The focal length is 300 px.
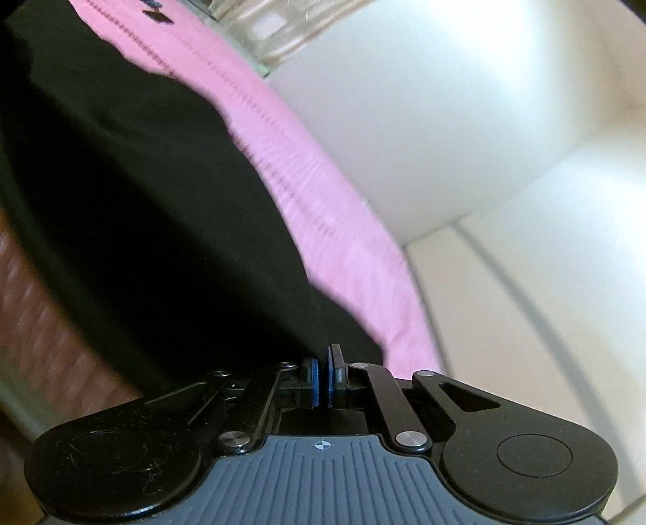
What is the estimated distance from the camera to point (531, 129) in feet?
4.121

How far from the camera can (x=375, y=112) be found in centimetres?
134.7

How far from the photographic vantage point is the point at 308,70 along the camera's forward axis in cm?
126.4

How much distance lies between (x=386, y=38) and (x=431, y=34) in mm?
250

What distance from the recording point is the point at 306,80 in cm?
129.0

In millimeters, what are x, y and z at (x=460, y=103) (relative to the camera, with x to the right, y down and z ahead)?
(752, -941, 1265)

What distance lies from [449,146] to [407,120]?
0.268 meters

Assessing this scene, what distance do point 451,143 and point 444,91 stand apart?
292 mm

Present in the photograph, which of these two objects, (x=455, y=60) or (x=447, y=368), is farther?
(x=455, y=60)

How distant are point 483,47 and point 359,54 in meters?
0.710

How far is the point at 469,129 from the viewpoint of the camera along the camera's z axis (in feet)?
4.342

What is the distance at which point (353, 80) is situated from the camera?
4.185 feet

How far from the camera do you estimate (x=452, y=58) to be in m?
1.148

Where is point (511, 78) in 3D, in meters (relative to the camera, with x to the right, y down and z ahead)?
(1.076, -1.135, 1.139)

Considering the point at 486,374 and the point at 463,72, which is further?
the point at 463,72

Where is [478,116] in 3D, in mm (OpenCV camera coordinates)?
(862, -890, 1283)

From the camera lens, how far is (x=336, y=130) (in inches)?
55.28

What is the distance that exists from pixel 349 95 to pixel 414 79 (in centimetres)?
36.0

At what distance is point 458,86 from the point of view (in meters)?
1.219

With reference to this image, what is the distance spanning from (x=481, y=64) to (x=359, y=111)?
0.770 meters

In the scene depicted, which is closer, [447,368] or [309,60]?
[447,368]
